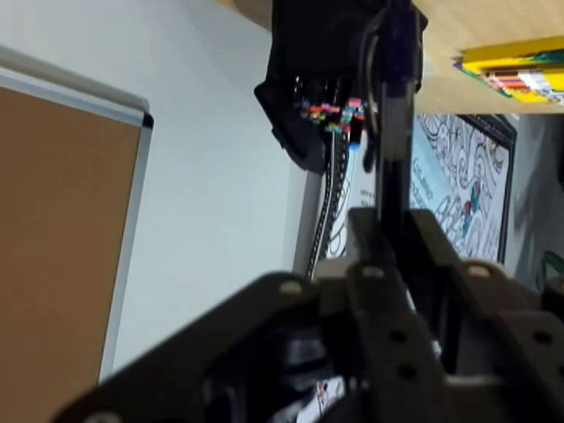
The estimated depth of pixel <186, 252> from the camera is 0.86 m.
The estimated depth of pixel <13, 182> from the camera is 0.62 m.
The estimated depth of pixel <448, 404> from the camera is 0.08 m.
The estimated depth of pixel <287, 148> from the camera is 0.74 m.
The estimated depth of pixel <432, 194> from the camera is 1.54 m.
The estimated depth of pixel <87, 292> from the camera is 0.71 m.
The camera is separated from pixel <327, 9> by 0.64 m.
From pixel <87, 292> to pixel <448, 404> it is 0.68 m.
